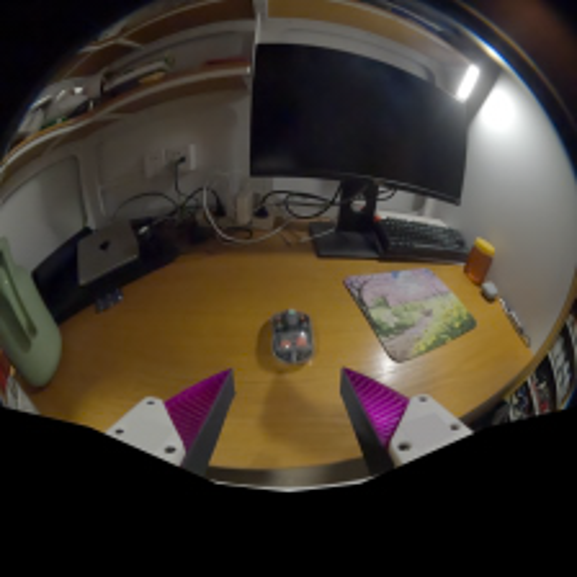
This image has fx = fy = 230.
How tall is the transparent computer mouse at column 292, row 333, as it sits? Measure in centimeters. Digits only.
3.2
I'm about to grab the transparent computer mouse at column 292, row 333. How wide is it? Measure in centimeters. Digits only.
5.7
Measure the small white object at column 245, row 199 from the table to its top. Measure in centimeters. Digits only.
11.2
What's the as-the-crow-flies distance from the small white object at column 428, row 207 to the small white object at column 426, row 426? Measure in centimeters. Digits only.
84.1
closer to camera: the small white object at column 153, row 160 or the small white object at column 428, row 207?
small white object at column 153, row 160
